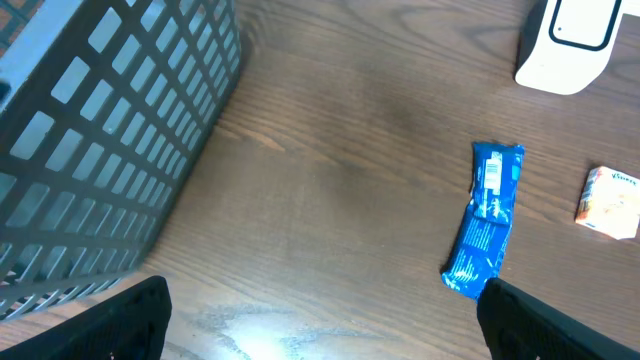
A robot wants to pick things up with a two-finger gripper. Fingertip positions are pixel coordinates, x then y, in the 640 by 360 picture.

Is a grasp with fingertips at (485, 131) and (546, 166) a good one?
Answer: No

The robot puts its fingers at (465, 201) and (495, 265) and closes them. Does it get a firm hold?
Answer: No

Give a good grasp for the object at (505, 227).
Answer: [[455, 200], [517, 221]]

